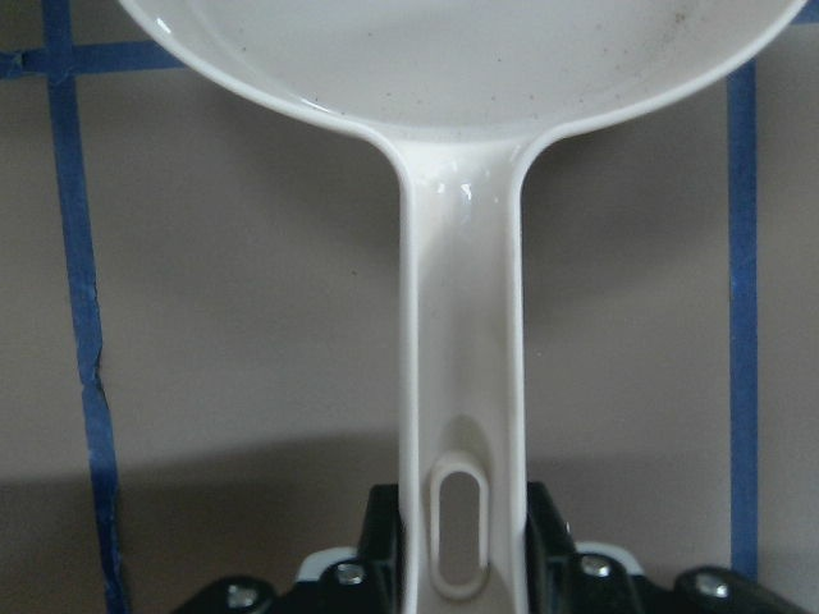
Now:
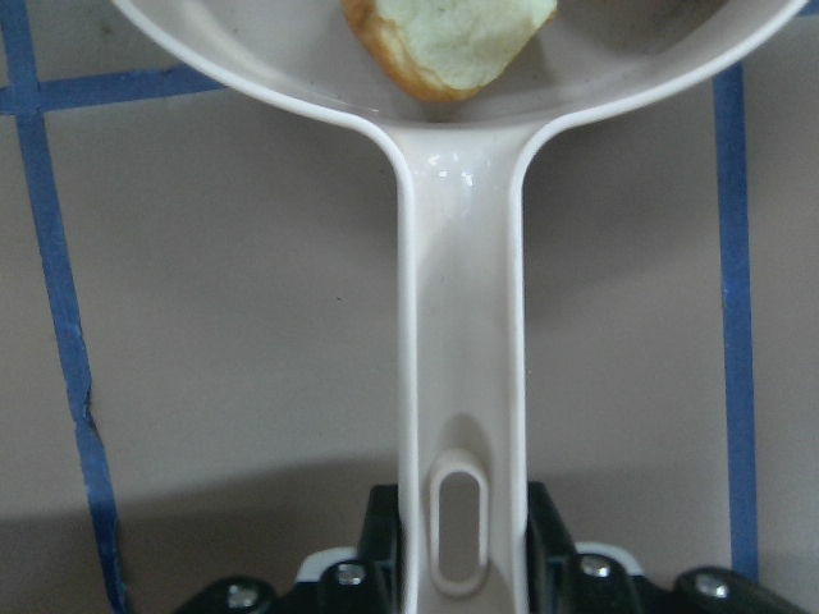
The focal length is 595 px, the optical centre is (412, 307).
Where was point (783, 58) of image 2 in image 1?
[795, 61]
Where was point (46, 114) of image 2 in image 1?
[78, 77]
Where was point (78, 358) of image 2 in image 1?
[91, 320]
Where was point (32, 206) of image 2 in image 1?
[57, 167]
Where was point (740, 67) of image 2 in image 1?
[752, 67]
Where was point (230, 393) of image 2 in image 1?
[241, 362]
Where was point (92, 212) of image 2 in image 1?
[116, 176]
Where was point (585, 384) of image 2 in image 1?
[593, 370]
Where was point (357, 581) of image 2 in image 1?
on the gripper
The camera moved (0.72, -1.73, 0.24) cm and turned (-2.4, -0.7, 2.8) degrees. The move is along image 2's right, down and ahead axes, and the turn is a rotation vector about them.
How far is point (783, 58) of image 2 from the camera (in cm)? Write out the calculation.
Match in image 1: (795, 61)
Lens distortion: small
Corrected for the turn = (795, 61) rotated by (2.4, 0.7, -2.8) degrees = (799, 10)
Disparity in y = 10 - 58 = -48 px
Pixels from centre = 10 - 307 = -297 px
Depth = (focal length * move down - pixels from centre * move ahead) / disparity = (595 * (-1.73) - (-297) * 0.24) / (-48) = (-1029.35 - (-71.28)) / (-48) = -958.07 / (-48) = 20.0 cm
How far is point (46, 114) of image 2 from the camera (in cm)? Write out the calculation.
Match in image 1: (78, 77)
Lens distortion: small
Corrected for the turn = (78, 77) rotated by (2.4, 0.7, -2.8) degrees = (71, 66)
Disparity in y = 66 - 114 = -48 px
Pixels from centre = 66 - 307 = -241 px
Depth = (focal length * move down - pixels from centre * move ahead) / disparity = (595 * (-1.73) - (-241) * 0.24) / (-48) = (-1029.35 - (-57.84)) / (-48) = -971.51 / (-48) = 20.2 cm
